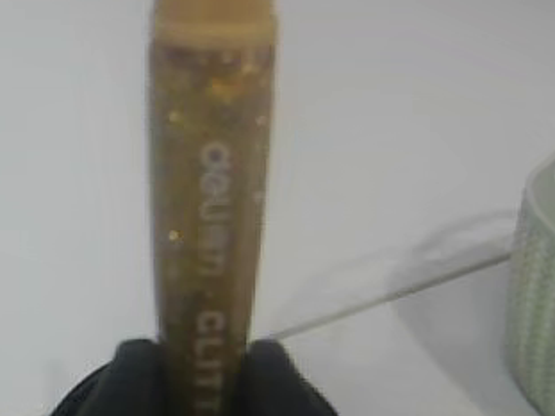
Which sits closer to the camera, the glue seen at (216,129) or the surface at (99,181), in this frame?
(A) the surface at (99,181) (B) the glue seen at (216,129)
B
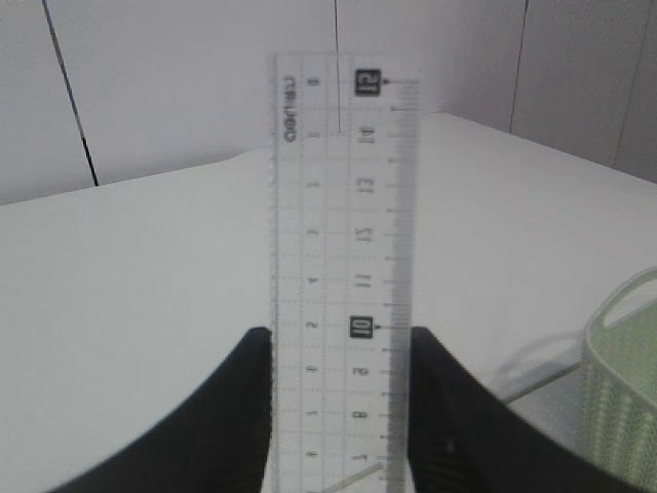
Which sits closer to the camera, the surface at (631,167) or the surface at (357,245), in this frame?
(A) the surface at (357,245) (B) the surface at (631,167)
A
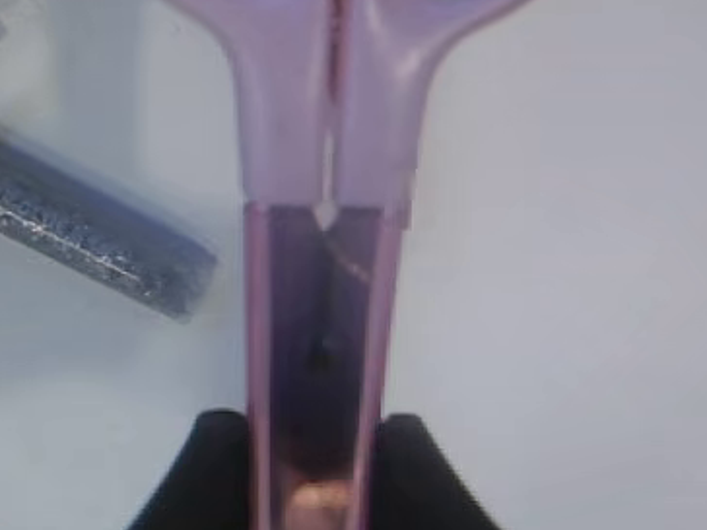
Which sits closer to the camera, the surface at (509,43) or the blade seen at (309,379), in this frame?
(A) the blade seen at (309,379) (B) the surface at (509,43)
A
